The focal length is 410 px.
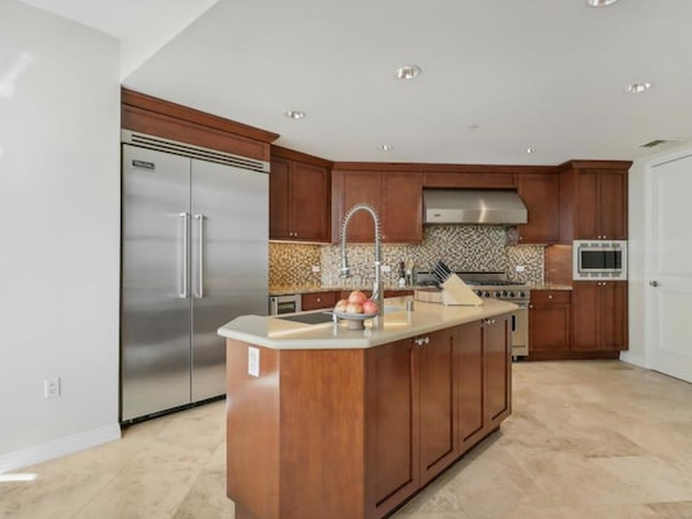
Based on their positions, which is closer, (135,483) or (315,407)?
(315,407)

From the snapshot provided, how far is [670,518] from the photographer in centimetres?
182

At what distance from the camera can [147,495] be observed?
2101 mm

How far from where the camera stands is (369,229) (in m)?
5.00

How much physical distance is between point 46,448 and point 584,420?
11.9ft

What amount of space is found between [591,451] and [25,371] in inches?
137

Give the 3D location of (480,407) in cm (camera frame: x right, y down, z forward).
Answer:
(84, 92, 247)

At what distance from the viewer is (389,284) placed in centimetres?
522

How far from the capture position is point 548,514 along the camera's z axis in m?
1.87

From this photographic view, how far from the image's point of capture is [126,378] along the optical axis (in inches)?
115

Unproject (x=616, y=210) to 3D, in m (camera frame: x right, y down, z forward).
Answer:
(3.26, -0.59, 4.75)

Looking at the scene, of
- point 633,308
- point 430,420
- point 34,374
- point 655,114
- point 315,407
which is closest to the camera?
point 315,407

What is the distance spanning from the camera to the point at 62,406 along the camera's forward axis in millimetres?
2579

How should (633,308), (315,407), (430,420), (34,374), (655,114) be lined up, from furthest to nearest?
1. (633,308)
2. (655,114)
3. (34,374)
4. (430,420)
5. (315,407)

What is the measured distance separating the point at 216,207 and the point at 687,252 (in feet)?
15.1

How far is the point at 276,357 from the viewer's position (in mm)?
1629

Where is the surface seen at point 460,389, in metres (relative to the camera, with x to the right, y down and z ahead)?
(0.65, 0.73, 2.25)

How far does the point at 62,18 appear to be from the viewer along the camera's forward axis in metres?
2.57

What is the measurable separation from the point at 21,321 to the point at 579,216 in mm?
5276

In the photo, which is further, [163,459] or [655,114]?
[655,114]

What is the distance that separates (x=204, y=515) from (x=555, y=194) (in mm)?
4987

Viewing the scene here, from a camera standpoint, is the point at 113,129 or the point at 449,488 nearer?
the point at 449,488

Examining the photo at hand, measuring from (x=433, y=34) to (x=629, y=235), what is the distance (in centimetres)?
403
